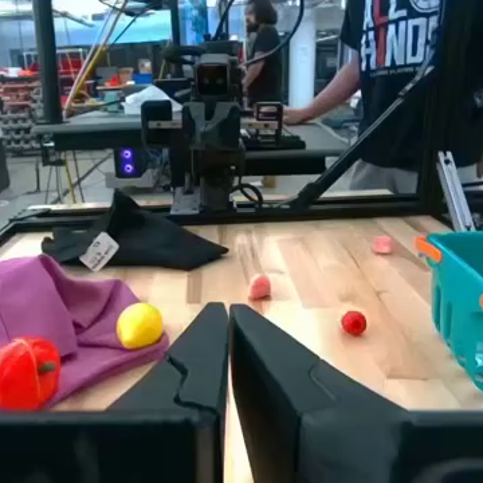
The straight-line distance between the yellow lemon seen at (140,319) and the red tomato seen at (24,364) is 4 inches.
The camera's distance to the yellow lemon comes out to 16 inches.
